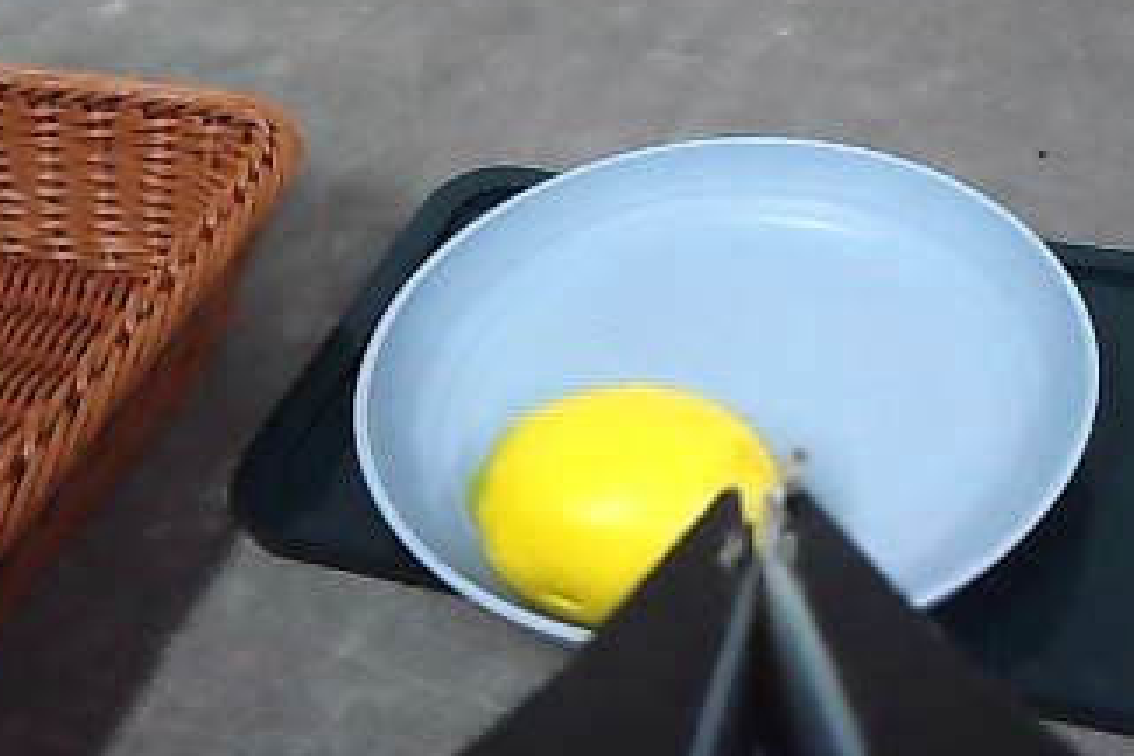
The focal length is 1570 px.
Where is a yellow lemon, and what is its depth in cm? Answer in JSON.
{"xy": [596, 484], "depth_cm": 35.8}
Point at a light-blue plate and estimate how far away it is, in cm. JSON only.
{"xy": [838, 292], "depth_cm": 47.1}
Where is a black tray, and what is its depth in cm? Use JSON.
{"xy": [1107, 614], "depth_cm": 38.5}
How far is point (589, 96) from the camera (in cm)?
57.8
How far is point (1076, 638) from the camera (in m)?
0.38
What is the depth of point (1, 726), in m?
0.38
